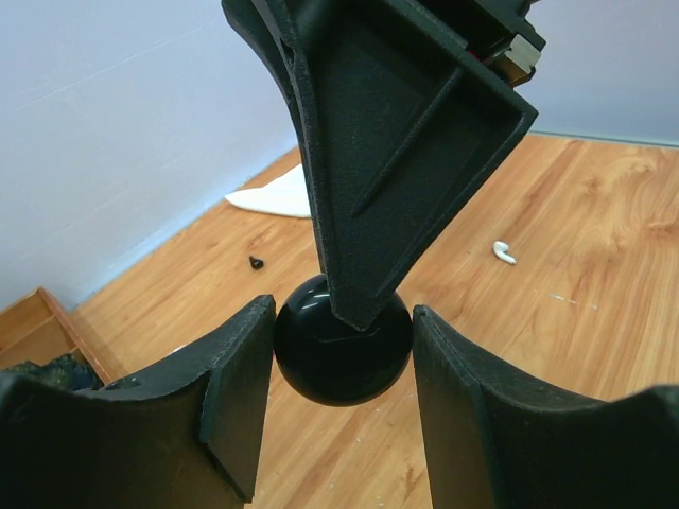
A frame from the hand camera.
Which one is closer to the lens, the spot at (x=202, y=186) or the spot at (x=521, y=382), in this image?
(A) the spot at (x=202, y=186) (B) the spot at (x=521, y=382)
B

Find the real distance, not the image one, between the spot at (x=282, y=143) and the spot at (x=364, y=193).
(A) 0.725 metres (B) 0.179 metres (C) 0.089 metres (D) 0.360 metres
A

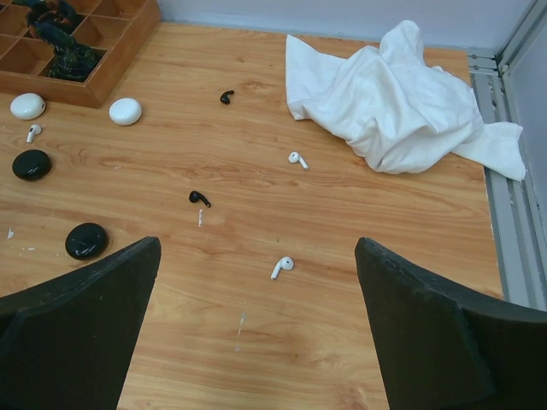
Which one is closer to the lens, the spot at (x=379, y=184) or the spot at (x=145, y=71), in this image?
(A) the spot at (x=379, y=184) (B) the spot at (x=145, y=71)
A

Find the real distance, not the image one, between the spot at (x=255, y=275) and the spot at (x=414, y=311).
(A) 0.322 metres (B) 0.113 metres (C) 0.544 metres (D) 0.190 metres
A

